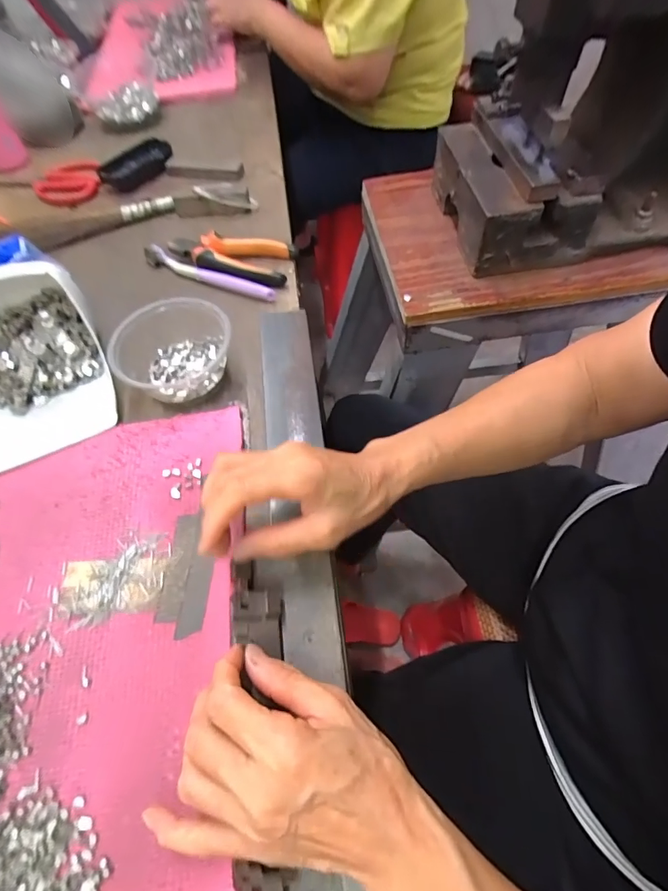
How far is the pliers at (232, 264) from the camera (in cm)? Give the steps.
Edges: (167, 244), (285, 286)
True size across the line of sight ~ 14.5 cm
Apparent size = sqrt((285 - 167)**2 + (286 - 244)**2) = 125 px
Focal length ~ 440 px
Distance = focal length * true size / apparent size = 440 * 14.5 / 125 = 51.0 cm
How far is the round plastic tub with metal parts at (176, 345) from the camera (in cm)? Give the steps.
Edges: (106, 350), (228, 350)
True size across the line of sight ~ 11.5 cm
Apparent size = 228 - 106 = 122 px
Distance = focal length * true size / apparent size = 440 * 11.5 / 122 = 41.5 cm
